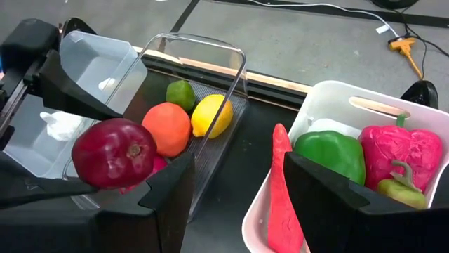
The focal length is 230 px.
1. How far forward is the green pepper at (339, 154), measured from the fingertips along where the gripper points?
(1) 10 cm (2) 19 cm
(1)
2. Distance, please: fingertips to the pink pepper at (401, 153).
(1) 10 cm (2) 19 cm
(2)
3. Determine the left-right offset of the green pepper at (339, 154) from the fingertips.
(1) 10 cm to the left (2) 10 cm to the right
(2)
